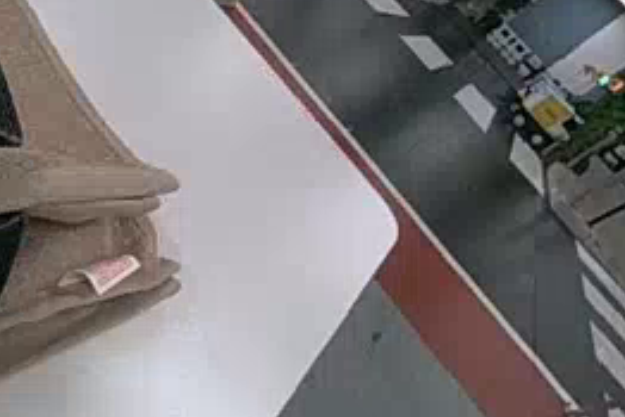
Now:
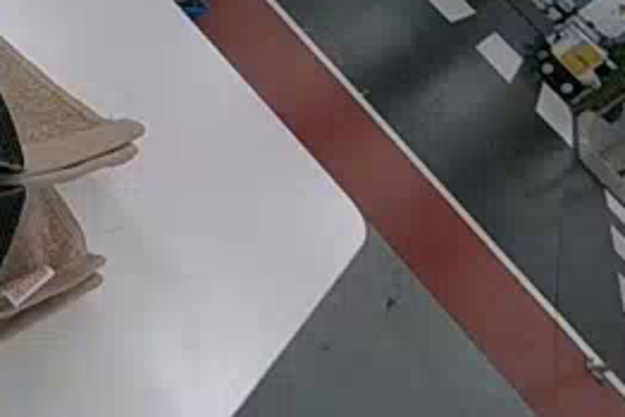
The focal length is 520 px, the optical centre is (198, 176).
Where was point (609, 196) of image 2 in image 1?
[579, 246]
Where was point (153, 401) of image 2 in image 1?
[226, 359]
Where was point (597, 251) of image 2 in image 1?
[569, 298]
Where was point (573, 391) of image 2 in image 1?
out of view
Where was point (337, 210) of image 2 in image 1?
[372, 204]
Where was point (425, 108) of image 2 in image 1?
[407, 149]
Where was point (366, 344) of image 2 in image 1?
[353, 376]
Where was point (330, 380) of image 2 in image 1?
[318, 411]
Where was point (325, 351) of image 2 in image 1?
[313, 381]
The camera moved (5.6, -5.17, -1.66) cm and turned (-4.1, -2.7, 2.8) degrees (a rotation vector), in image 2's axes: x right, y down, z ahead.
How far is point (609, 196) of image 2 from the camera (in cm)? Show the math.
Match in image 1: (579, 246)
Lens distortion: small
Without the rotation = (579, 246) rotated by (4.1, 2.7, -2.8) degrees = (618, 190)
Parallax in x = 618 − 609 = 9 px, too small to triangulate
Depth by eye ≈ 505.4 cm
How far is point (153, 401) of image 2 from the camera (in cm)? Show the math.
Match in image 1: (226, 359)
Lens distortion: small
Without the rotation = (226, 359) rotated by (4.1, 2.7, -2.8) degrees = (258, 317)
Parallax in x = 258 − 153 = 105 px
Pixels from centre = 258 − 198 = 60 px
Depth = (focal length × move right − pixels from centre × move ahead) ÷ parallax = (520 × 5.6 − 60 × (-1.66)) ÷ 105 = (2912 − (-99.6)) ÷ 105 = 3011.6 ÷ 105 = 28.7 cm
